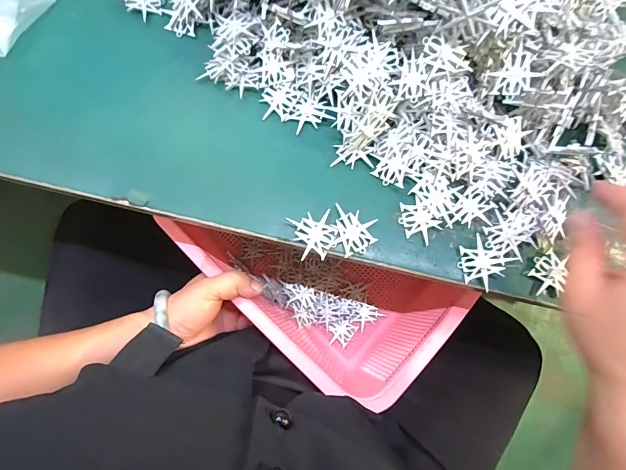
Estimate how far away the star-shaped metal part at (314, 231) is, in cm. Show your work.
Endpoints: (308, 212), (321, 260)
True size ~ 3.8 cm
Size in pixels = sqrt((321 - 308)**2 + (260 - 212)**2) = 50 px
Focal length ~ 360 px
Distance from the camera = focal length * true size / size in pixels = 360 * 3.8 / 50 = 27.4 cm
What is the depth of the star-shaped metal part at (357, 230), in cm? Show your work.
Endpoints: (336, 203), (363, 253)
True size ~ 4.4 cm
Size in pixels = sqrt((363 - 336)**2 + (253 - 203)**2) = 57 px
Distance from the camera = focal length * true size / size in pixels = 360 * 4.4 / 57 = 27.8 cm
